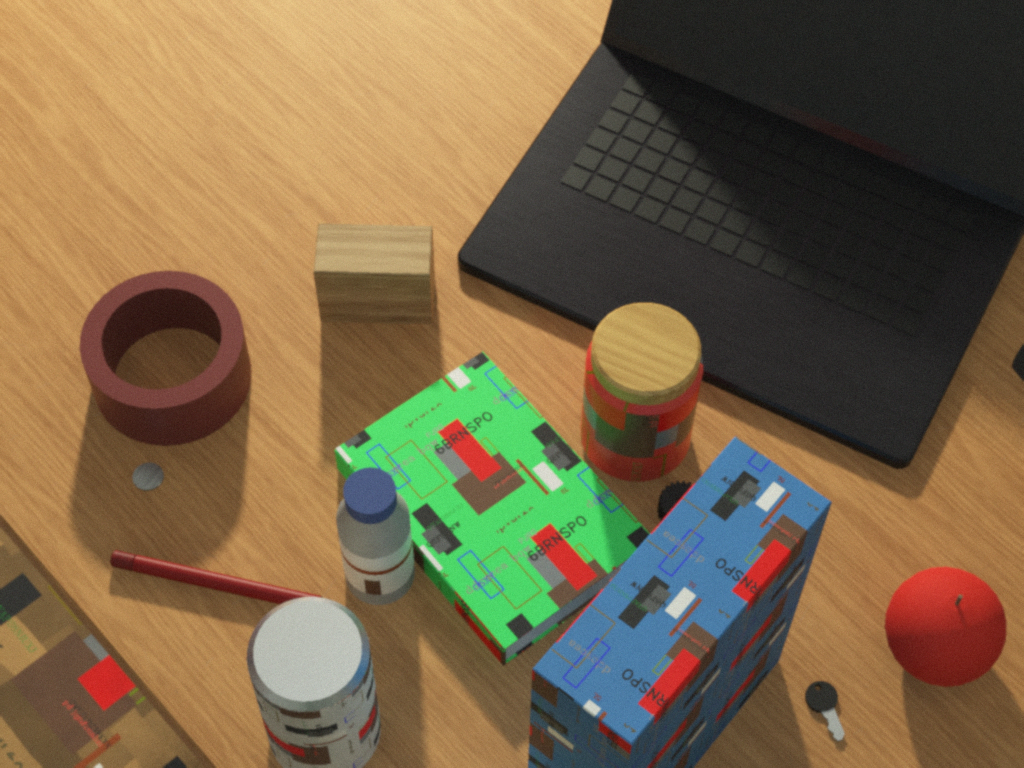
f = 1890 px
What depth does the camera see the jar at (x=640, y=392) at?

3.6 ft.

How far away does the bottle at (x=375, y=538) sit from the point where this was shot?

3.6 ft.

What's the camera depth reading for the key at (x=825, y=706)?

3.7 ft.

